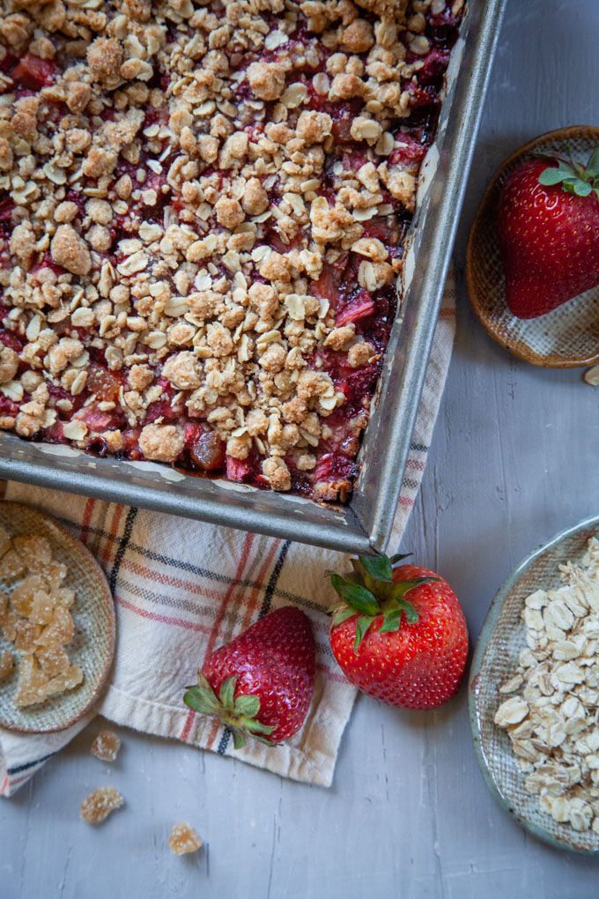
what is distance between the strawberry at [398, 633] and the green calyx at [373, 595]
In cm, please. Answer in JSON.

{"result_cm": 1.3}

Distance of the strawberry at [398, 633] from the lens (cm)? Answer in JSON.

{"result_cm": 31.1}

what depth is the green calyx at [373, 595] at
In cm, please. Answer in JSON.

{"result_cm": 31.6}

